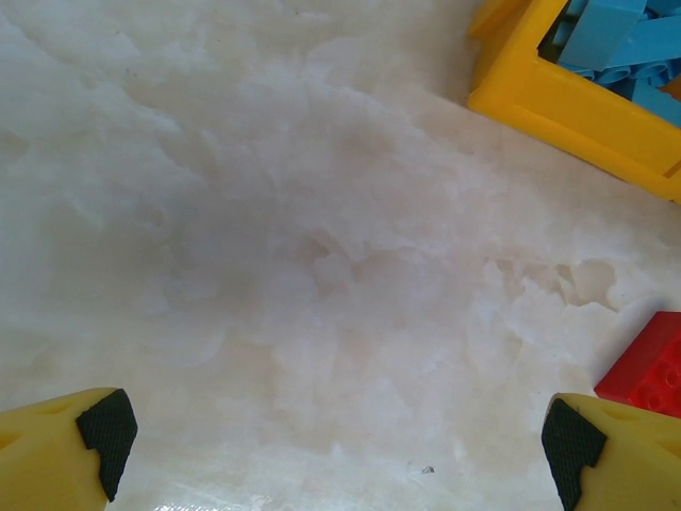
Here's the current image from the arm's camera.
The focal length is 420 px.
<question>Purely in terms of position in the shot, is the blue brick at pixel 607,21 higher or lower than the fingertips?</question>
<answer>higher</answer>
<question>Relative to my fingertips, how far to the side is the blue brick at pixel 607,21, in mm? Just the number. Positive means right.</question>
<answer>109</answer>
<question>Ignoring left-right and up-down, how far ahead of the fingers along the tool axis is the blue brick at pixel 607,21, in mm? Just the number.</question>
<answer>124</answer>
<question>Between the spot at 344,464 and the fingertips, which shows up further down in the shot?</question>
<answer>the spot at 344,464</answer>
